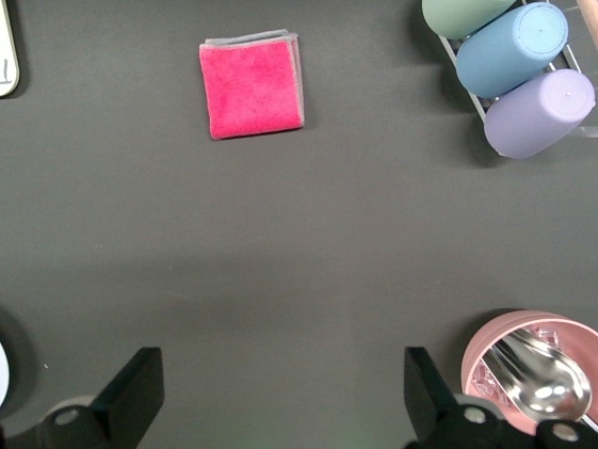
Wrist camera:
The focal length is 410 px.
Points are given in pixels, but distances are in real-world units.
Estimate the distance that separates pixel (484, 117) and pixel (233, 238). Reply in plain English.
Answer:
approx 14.6 inches
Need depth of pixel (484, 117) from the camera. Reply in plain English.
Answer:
Its depth is about 20.8 inches.
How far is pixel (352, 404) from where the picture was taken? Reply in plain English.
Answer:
Close to 25.1 inches.
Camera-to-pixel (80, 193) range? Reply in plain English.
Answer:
That's 22.6 inches.
